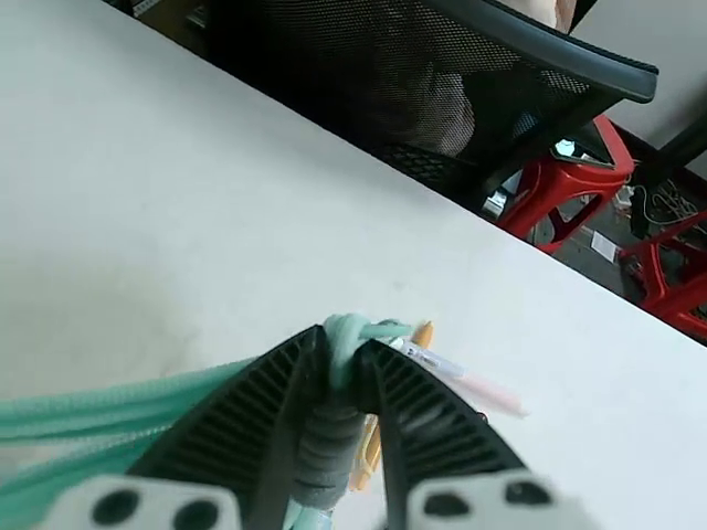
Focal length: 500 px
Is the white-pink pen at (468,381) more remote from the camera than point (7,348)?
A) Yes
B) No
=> A
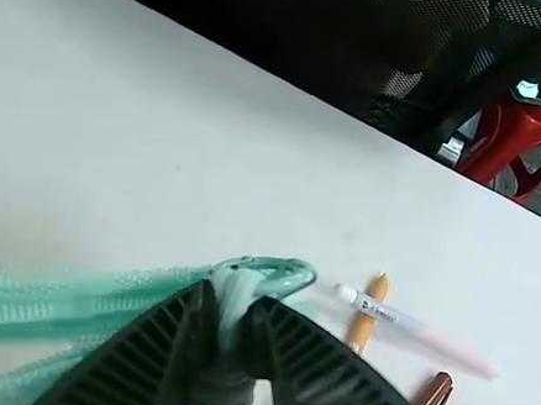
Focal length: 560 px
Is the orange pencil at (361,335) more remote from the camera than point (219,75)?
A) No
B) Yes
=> A
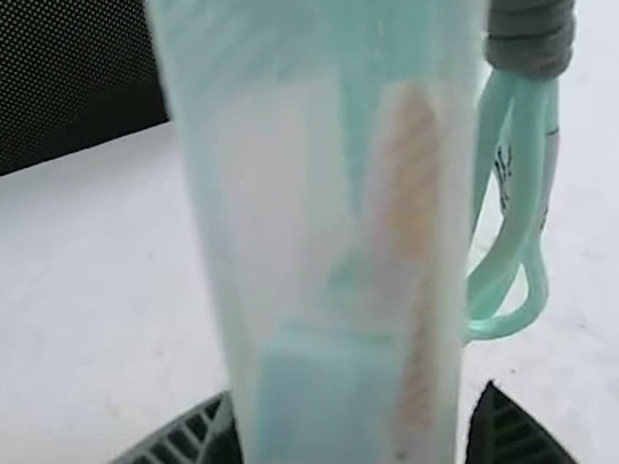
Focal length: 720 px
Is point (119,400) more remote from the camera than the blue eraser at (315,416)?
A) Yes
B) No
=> A
